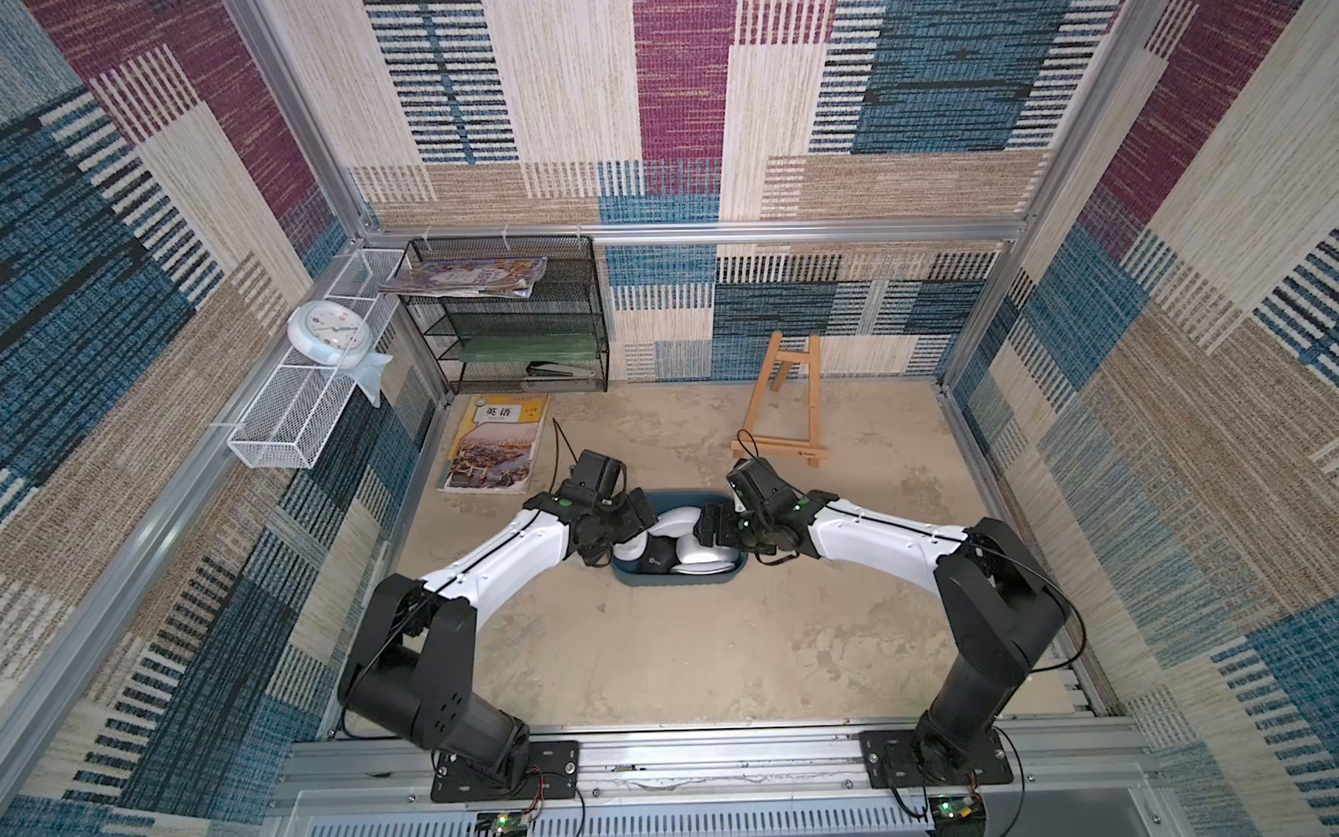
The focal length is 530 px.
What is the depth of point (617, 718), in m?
0.80
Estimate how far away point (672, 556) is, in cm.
92.4
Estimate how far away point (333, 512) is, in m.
0.87
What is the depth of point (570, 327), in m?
1.13
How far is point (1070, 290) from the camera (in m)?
0.88
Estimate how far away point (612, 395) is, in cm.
121.8
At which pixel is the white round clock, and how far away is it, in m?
(335, 334), 0.764 m
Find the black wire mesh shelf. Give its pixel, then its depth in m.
(537, 341), 1.132 m
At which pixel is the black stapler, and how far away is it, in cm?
(538, 367), 111.7 cm
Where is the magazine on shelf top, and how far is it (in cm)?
(454, 277), 88.4 cm
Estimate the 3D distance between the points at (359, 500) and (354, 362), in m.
0.30
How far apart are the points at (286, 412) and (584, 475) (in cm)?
41.8
